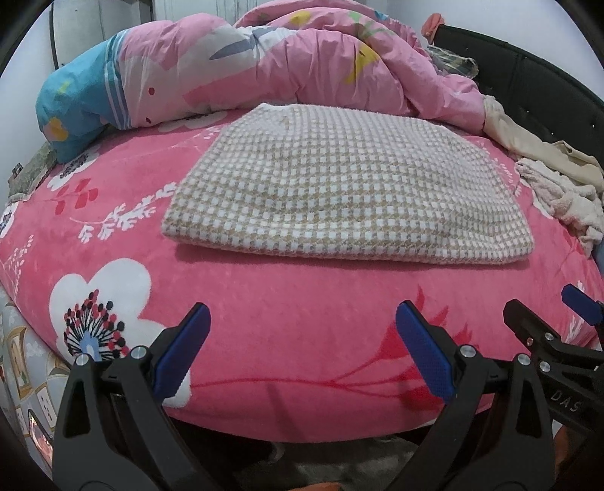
the bed located at (264, 321) depth value - 0.189m.
distance from the garment located at (339, 181) to the bed located at (264, 321) - 0.161m.
the rumpled pink quilt located at (302, 64) range from camera - 0.385m.
